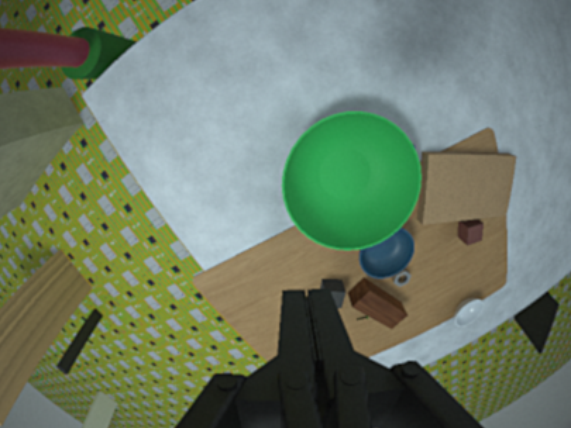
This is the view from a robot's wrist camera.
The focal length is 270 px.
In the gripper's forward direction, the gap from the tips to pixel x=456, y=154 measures 30 cm.
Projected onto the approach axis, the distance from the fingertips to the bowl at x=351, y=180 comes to 32 cm.
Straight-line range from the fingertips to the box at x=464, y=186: 43 cm.
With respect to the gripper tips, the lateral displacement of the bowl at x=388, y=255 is 20 cm to the right.
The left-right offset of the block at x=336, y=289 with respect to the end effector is 10 cm to the right.
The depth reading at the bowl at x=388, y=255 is 46 cm.
